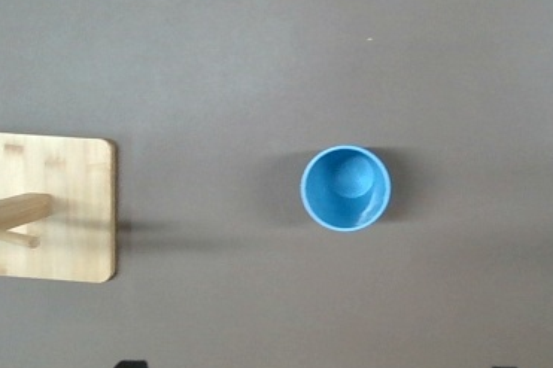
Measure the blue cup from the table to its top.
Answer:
~6.2 cm
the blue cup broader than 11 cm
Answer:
Nope
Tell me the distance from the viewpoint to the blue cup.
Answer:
~60.8 cm
